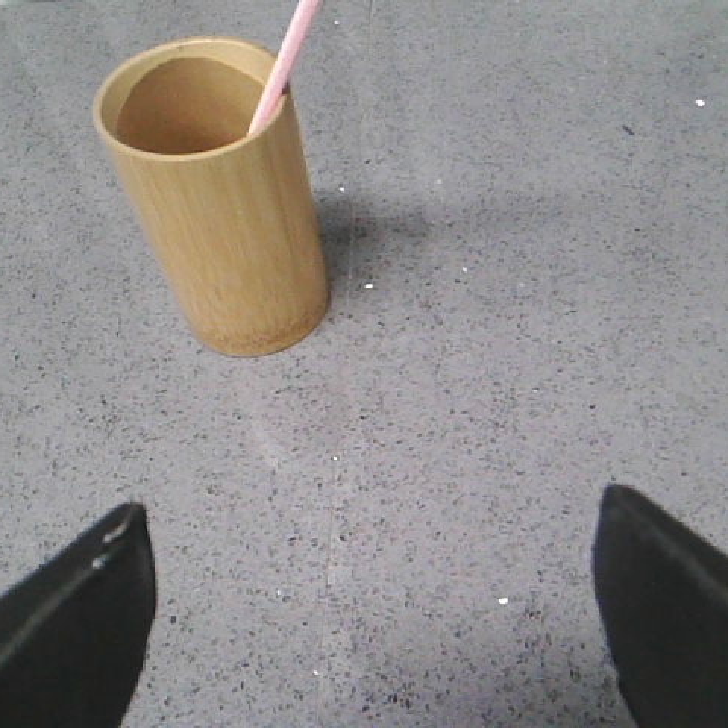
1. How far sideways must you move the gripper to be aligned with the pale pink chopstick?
0.040 metres to the left
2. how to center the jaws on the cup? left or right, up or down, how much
0.063 metres to the left, 0.023 metres up
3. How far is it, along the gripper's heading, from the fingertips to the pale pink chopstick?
0.209 metres
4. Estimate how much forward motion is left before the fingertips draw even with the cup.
0.197 metres
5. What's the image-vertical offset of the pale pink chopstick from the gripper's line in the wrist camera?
0.065 metres up
